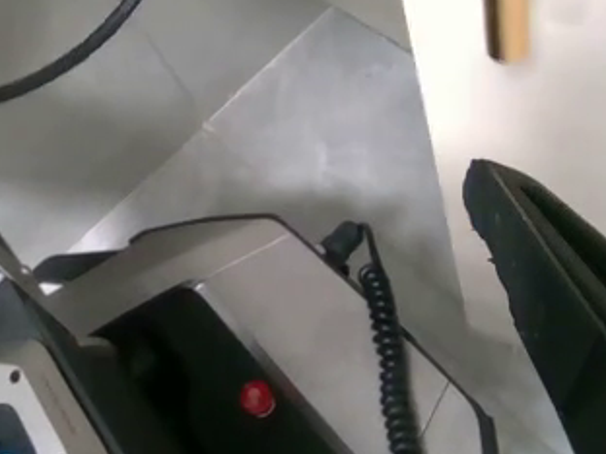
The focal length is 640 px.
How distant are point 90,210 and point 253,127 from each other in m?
0.289

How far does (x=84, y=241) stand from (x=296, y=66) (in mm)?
442

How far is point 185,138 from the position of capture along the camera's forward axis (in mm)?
992

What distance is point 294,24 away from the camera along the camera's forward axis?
97.0 cm

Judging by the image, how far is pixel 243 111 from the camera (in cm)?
98.2

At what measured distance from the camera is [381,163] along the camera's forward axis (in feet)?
2.906

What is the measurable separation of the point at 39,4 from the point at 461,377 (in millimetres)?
639

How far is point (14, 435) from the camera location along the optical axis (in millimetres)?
366

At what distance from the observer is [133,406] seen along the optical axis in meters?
0.415

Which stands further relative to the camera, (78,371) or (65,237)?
(65,237)

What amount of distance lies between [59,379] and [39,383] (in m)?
0.013

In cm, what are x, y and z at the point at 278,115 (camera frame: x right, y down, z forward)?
(-3.9, -16.9, 96.0)

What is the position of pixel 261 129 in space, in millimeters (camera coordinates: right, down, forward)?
(-65, -149, 960)

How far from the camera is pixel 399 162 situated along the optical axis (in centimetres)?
88.0

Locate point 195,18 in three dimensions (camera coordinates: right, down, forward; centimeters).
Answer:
(-14.7, -28.6, 84.3)

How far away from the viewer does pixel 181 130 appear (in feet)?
3.203

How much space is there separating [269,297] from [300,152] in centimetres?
33.7

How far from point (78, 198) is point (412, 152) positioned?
19.38 inches

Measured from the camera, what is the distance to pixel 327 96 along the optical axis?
94.6cm
